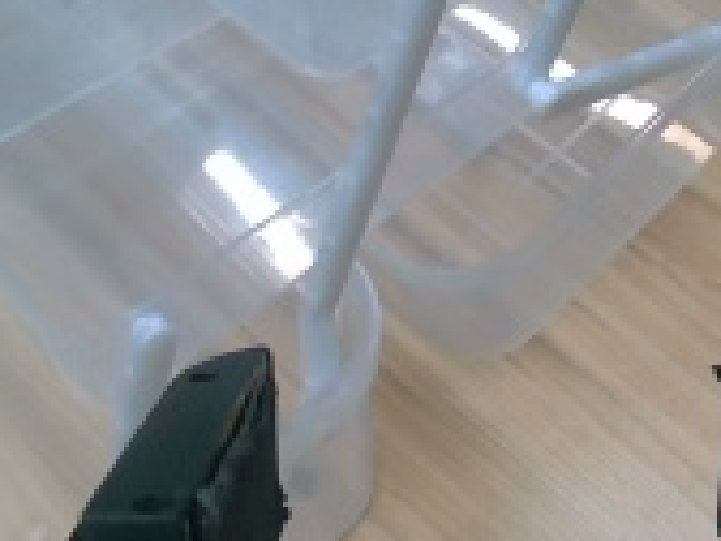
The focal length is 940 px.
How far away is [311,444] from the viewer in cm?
24.8

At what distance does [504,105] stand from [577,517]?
15.6 centimetres

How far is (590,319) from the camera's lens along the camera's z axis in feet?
1.224

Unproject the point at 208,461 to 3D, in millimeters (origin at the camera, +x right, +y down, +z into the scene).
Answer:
(-13, 16, 78)

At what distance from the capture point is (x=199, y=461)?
0.255ft

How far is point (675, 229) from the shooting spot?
0.398 meters

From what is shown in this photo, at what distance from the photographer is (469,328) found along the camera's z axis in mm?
347

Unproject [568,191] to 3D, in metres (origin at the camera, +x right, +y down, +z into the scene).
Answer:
(0.093, -0.035, 0.414)

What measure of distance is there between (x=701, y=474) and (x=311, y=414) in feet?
0.550

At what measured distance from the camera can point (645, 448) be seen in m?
0.336

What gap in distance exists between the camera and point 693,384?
0.352m

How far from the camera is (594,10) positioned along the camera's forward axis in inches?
19.20

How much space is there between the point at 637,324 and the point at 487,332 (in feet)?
0.226

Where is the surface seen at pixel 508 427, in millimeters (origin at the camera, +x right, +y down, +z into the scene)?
(56, 59, 346)

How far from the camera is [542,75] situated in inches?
9.56

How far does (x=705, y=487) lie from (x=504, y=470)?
0.073m

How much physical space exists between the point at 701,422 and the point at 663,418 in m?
0.014
